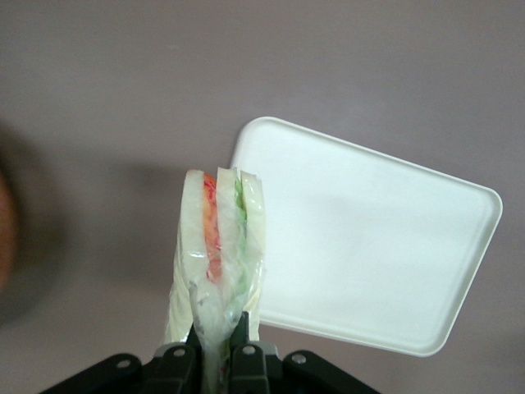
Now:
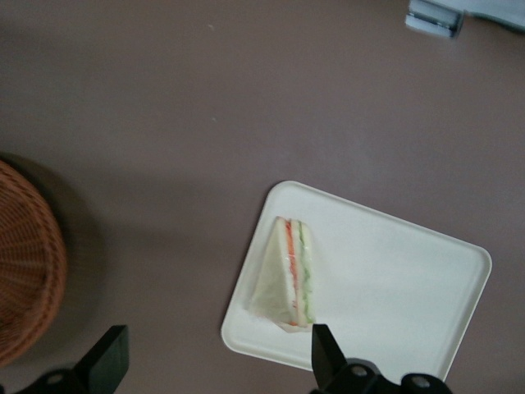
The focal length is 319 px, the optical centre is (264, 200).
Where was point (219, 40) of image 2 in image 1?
out of view
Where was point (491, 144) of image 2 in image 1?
[505, 66]
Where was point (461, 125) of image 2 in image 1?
[469, 43]
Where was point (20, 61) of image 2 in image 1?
out of view
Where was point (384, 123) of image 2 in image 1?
[376, 45]
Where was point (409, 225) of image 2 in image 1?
[408, 165]
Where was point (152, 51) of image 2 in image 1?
out of view
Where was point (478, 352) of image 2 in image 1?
[485, 304]
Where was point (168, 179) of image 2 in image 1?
[128, 120]
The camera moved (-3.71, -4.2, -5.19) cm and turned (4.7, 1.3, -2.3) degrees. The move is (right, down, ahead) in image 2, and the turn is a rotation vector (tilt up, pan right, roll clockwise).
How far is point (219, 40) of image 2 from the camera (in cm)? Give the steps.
Same point in image 1: out of view, so can't triangulate
Depth by eye ≈ 42.2 cm
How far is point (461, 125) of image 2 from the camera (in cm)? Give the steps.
Same point in image 1: (469, 43)
Lens distortion: small
With the camera's turn undone = (469, 43) rotated by (-4.7, -1.3, 2.3) degrees = (457, 84)
Disparity in y = 84 − 125 = -41 px
Pixels from centre = 84 − 200 = -116 px
Depth = (focal length × move down − pixels from centre × move ahead) ÷ disparity = (319 × (-4.2) − (-116) × (-5.19)) ÷ (-41) = (-1339.8 − 602.04) ÷ (-41) = -1941.84 ÷ (-41) = 47.4 cm
